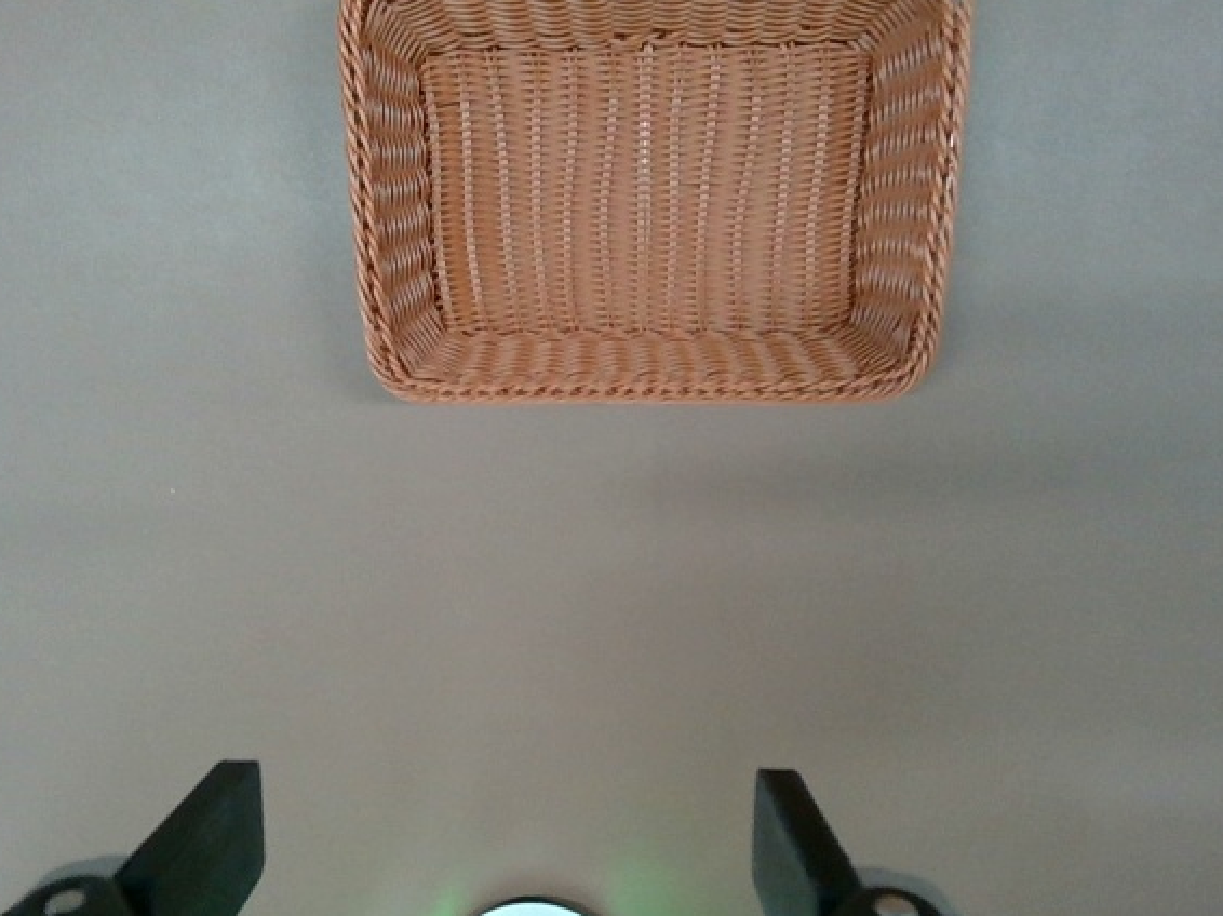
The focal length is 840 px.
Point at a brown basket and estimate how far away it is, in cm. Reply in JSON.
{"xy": [644, 184], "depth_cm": 52.7}
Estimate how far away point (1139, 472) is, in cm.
58.2
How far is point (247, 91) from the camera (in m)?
0.518
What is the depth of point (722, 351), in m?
0.540
